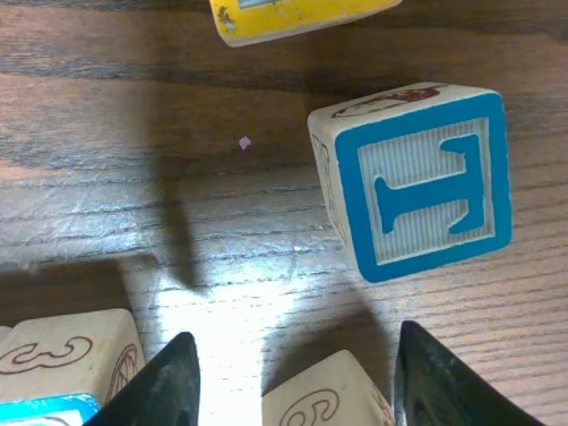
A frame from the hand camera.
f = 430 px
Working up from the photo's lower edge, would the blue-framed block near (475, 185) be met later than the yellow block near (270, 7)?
no
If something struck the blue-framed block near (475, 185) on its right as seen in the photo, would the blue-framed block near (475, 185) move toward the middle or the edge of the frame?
the middle
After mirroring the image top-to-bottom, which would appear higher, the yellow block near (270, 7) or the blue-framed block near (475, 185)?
the blue-framed block
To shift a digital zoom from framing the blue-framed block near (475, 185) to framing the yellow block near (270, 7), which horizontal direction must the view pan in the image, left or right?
left
